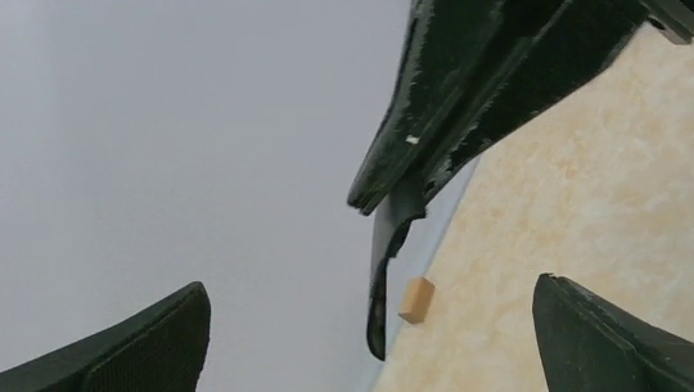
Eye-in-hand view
<question>I need to know which is nearer the camera, point (431, 190) or point (298, 323).</question>
<answer>Point (431, 190) is the nearer one.</answer>
<question>Which one is more in the foreground, point (554, 187) or point (504, 89)?</question>
<answer>Point (504, 89) is the nearer one.</answer>
<question>Compute the depth of point (44, 1) in camera coordinates. Answer in millimeters.</question>
<answer>Close to 562mm.</answer>
<question>For this image, determine the depth of point (50, 18). Answer in millimeters.</question>
<answer>562mm or so.</answer>
<question>How far is point (293, 289) from where the picture was taken? Answer in millimeters.</question>
<answer>The depth is 641mm.</answer>
